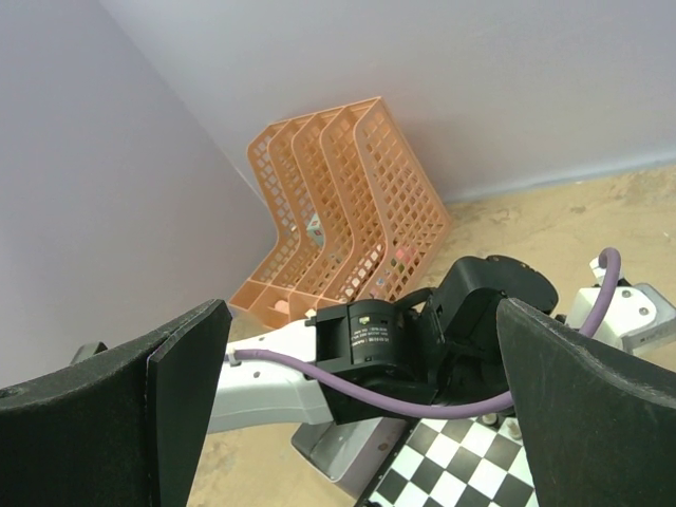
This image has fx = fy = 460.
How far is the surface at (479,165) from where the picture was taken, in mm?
816 millimeters from the camera.
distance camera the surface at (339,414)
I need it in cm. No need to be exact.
It's roughly 32 centimeters from the lens.
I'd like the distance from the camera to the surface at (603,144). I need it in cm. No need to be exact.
About 69 centimeters.
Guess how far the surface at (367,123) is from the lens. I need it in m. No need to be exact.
Around 0.68 meters.
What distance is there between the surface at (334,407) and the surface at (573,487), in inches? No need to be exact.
Approximately 9 inches.
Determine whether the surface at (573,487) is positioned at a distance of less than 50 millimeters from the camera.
no
